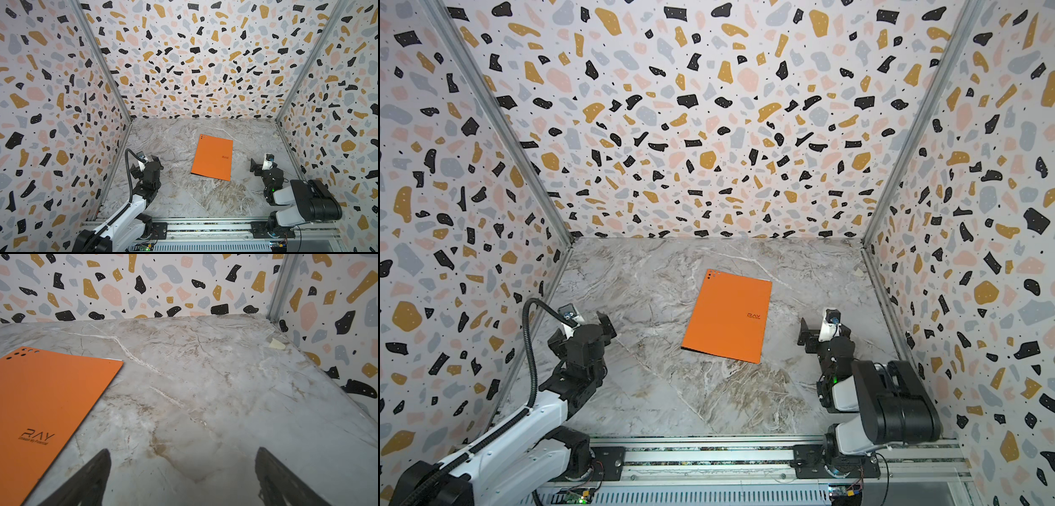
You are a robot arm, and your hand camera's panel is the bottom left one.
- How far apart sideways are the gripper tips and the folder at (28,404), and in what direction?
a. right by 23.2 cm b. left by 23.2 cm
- b
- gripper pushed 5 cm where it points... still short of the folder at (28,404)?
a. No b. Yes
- b
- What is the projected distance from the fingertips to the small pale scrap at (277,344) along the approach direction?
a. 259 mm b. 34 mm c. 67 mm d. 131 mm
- a
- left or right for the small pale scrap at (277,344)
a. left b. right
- b
